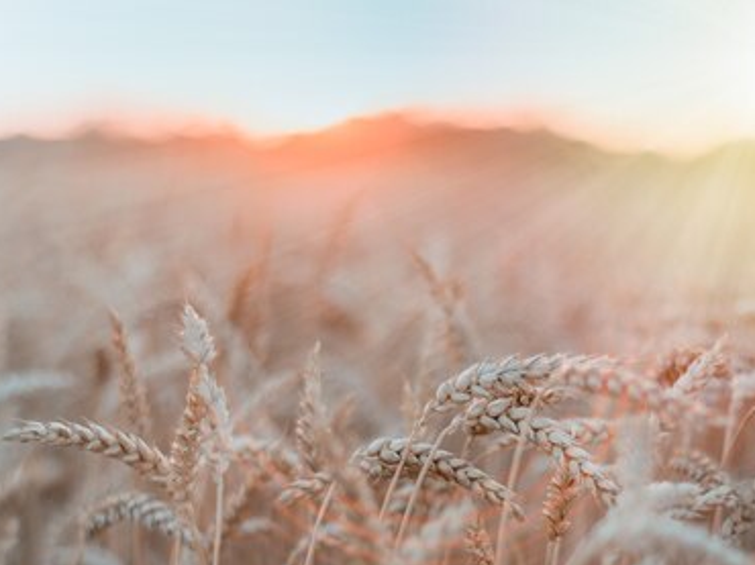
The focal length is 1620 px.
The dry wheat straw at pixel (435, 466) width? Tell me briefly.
12 millimeters, roughly.
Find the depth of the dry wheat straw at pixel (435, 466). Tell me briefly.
Its depth is about 777 millimeters.
